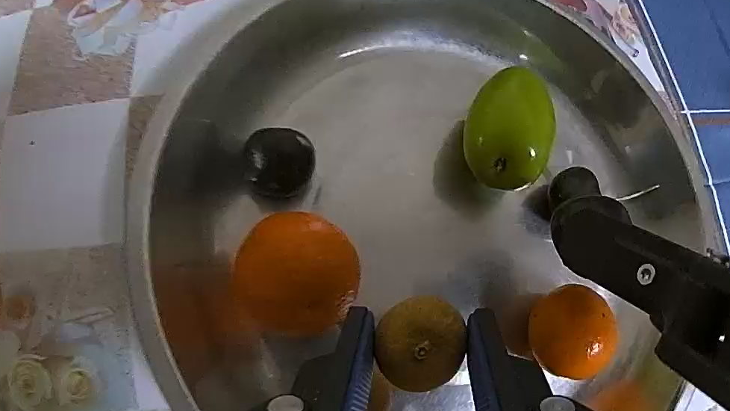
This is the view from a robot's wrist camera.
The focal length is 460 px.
If the robot shifts sideways to the camera's left, does it go toward or away from the green mango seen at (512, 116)?
A. away from
B. toward

A. away from

Turn the image a quarter turn counterclockwise. Which of the small orange seen at (570, 322) or the green mango would then be further right?
A. the green mango
B. the small orange

B. the small orange

Moving straight from the camera at a steady speed, which of the small brown round fruit seen at (421, 332) or the green mango would be reached later?
A. the green mango
B. the small brown round fruit

A. the green mango

If this photo were converted to a disparity image with closer points shown lighter, which would be lighter, the green mango or the small brown round fruit seen at (421, 332)?
A. the small brown round fruit
B. the green mango

A. the small brown round fruit

If the small orange seen at (570, 322) tows the small brown round fruit seen at (421, 332) behind it, which way is the pair heading in the image, left or right?
A. left
B. right

B. right

